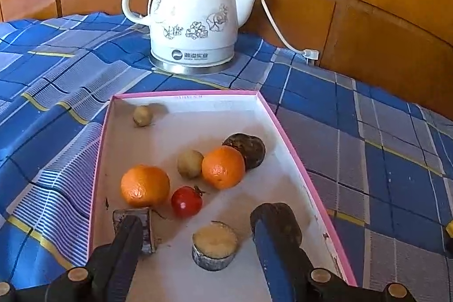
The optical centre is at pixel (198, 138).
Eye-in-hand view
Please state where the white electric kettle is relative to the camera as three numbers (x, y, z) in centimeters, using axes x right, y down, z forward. (-0.6, -19.2, 37.0)
